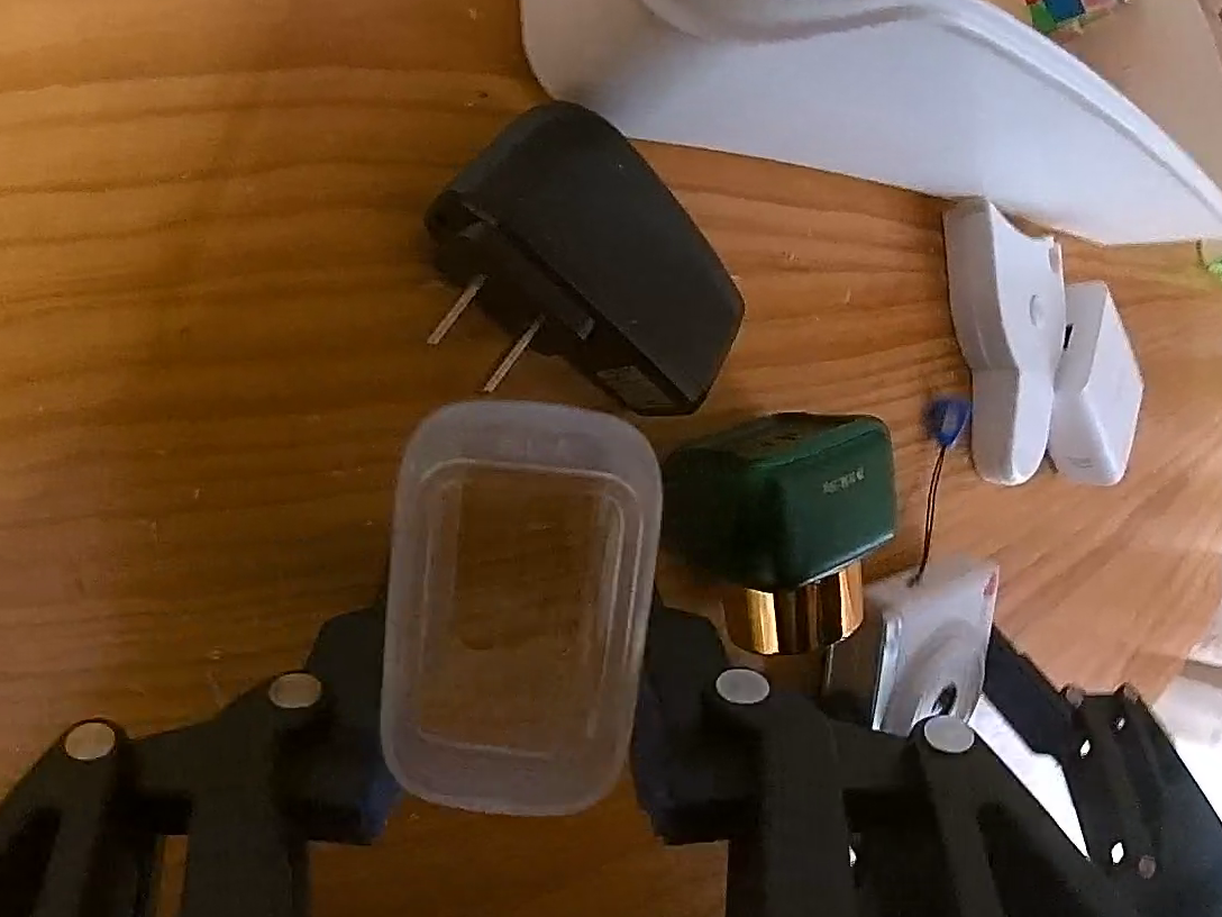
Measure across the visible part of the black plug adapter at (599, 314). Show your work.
Actual size ≈ 5.9 cm
Opposite edges: (462, 170), (692, 413)
Apparent size = √((692 - 462)² + (413 - 170)²) = 335 px
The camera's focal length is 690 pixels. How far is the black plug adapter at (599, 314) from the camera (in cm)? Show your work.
Distance from the camera = focal length · actual size / apparent size = 690 · 5.9 / 335 = 12.2 cm
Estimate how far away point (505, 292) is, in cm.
11.9
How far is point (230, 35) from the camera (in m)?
0.117
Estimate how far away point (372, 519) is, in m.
0.124
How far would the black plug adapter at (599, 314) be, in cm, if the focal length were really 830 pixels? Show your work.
Distance from the camera = focal length · actual size / apparent size = 830 · 5.9 / 335 = 14.6 cm
